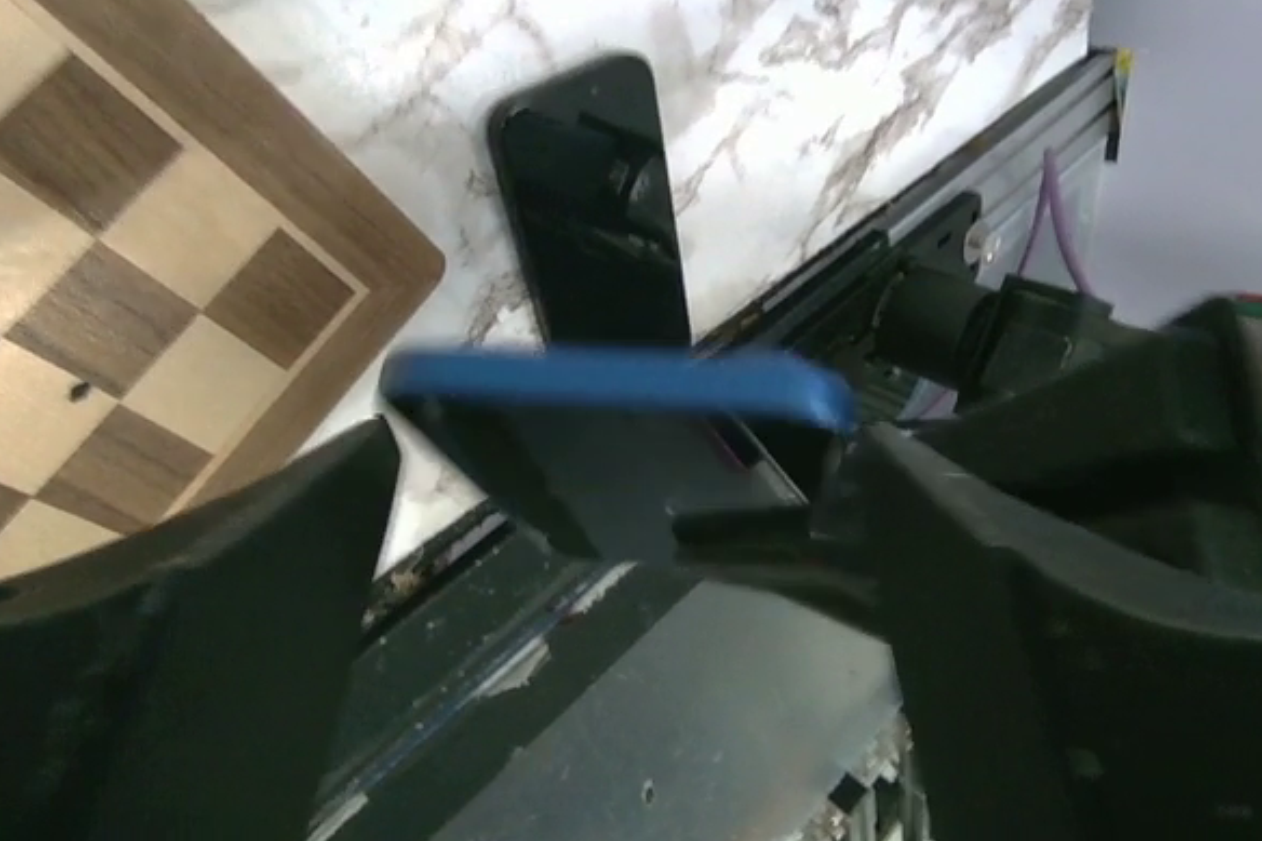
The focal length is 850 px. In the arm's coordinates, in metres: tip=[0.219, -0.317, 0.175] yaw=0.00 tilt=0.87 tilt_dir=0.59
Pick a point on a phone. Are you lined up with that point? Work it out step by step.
Phone: at (575, 141)
Where the gripper would land if it went straight down: (304, 257)
Error right in the picture ≈ 0.108 m
Error up in the picture ≈ 0.014 m
Picture right, in the arm's axes = (cos(yaw), sin(yaw)) = (cos(0.00), sin(0.00)) = (1.000, 0.000)
Picture up, in the arm's axes = (-sin(yaw), cos(yaw)) = (0.000, 1.000)
Move = error right × picture right + error up × picture up = 0.108 × (1.000, 0.000) + 0.014 × (0.000, 1.000) = (0.108, 0.014) m
Goal = tip + move = (0.219, -0.317) + (0.108, 0.014) = (0.327, -0.303) m
Length of the move = √(0.108² + 0.014²) = 0.109 m
Lined up (within 0.02 m)? 0.109 ≥ 0.02, so no
